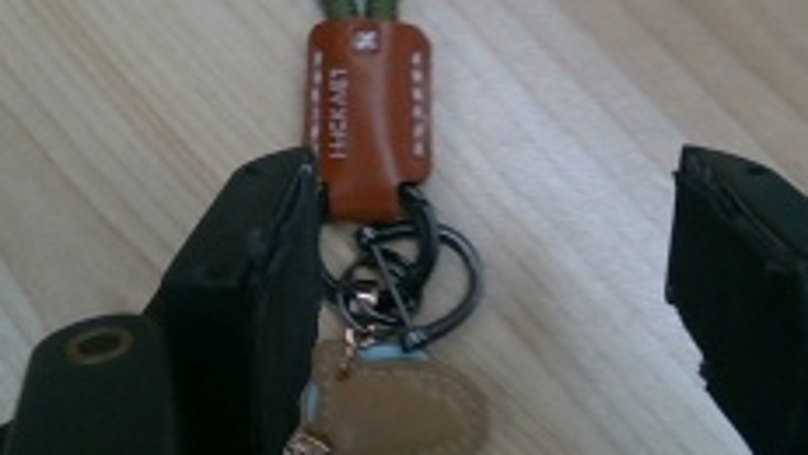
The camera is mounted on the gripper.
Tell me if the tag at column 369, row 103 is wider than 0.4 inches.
yes
